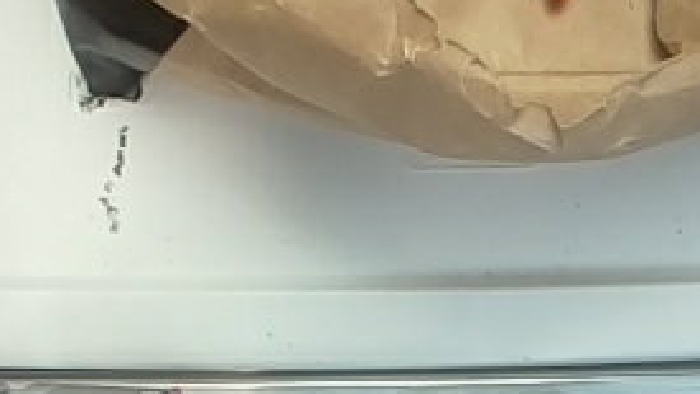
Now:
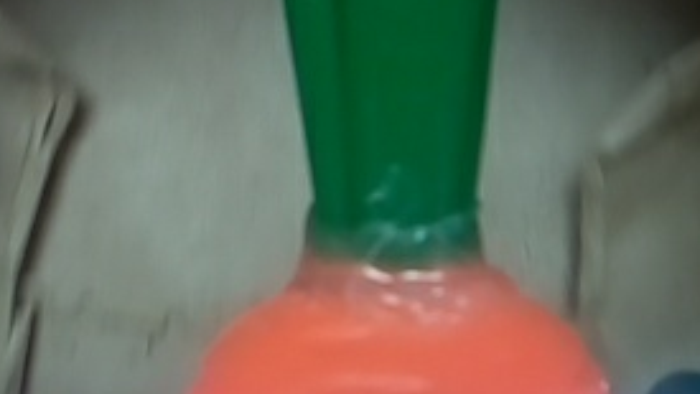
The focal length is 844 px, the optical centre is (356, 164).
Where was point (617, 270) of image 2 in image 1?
out of view
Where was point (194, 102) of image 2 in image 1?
out of view
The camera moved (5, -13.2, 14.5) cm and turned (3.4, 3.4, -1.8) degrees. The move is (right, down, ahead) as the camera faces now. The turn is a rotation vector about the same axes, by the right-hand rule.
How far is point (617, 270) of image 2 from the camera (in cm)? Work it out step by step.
Same point in image 1: out of view, so can't triangulate
Depth ≈ 15.5 cm
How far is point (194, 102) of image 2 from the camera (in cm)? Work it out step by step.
Same point in image 1: out of view, so can't triangulate
Depth ≈ 15.8 cm
